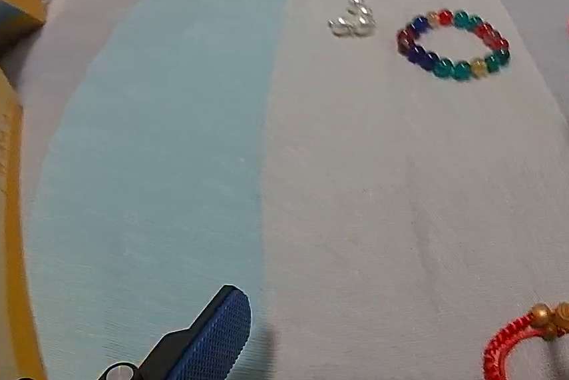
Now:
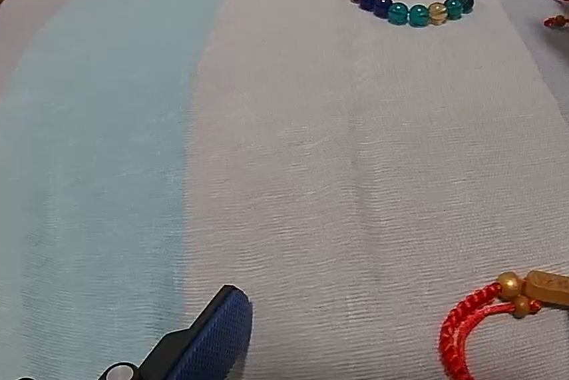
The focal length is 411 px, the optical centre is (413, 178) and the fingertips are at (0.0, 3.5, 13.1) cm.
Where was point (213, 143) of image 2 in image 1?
[285, 190]
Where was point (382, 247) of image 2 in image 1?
[439, 283]
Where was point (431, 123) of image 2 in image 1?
[476, 174]
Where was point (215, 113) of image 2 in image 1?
[284, 162]
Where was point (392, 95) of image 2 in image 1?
[442, 148]
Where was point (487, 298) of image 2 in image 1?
[523, 325]
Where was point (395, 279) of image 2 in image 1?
[448, 309]
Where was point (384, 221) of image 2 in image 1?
[439, 260]
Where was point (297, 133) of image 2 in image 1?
[360, 182]
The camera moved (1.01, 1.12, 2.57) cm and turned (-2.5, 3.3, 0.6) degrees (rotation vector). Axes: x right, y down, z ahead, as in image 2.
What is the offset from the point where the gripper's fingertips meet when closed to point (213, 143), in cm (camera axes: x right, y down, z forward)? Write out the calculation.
In image 1: (285, 190)
Lens distortion: too large to triangulate
Depth ≈ 13.9 cm
Right of the camera ≈ -7.4 cm
Down from the camera ≈ -1.3 cm
From the fingertips = (right, down, depth) − fingertips = (-7.4, -1.3, 13.9) − (0.0, 3.5, 13.1) = (-7.4, -4.8, 0.8) cm
Would closing now pinch that exact spot? no
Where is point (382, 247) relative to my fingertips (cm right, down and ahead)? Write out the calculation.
In image 1: (439, 283)
Lens distortion: small
With the camera's turn undone = (439, 283) rotated by (2.5, -3.3, -0.6) degrees = (416, 264)
Shift in x = 416 − 382 = 34 px
Pixels from centre = 416 − 413 = 3 px
Depth = (focal length × move right − pixels from centre × move ahead) / shift = (411 × 1.01 − 3 × 2.57) / 34 = (415.11 − 7.71) / 34 = 407.4 / 34 = 12.0 cm
Right of the camera = (x − centre x) × depth / focal length = (382 − 413) × 12.0 / 411 = -0.9 cm
Down from the camera = (y − centre y) × depth / focal length = (247 − 178) × 12.0 / 411 = 2.0 cm
From the fingertips = (right, down, depth) − fingertips = (-0.9, 2.0, 12.0) − (0.0, 3.5, 13.1) = (-0.9, -1.5, -1.1) cm
Would closing now pinch that exact spot? maybe
